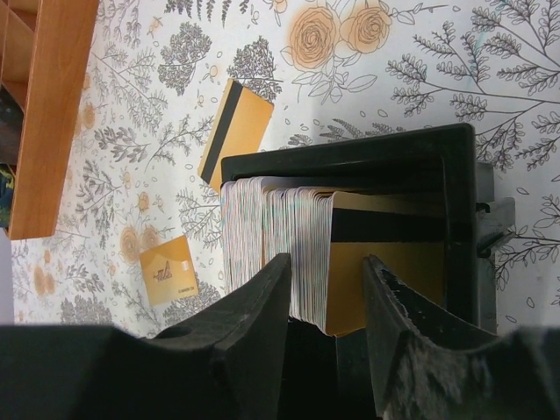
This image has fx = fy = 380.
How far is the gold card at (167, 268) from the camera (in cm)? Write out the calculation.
Real size: about 5.3 cm
Endpoints: (161, 244), (175, 299)
Size in the image = sqrt((175 - 161)^2 + (299 - 244)^2) = 57 px
Depth = focal length * real size / size in the image = 380 * 5.3 / 57 = 35.3 cm
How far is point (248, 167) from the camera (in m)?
0.183
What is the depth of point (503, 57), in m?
0.182
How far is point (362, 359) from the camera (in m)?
0.220
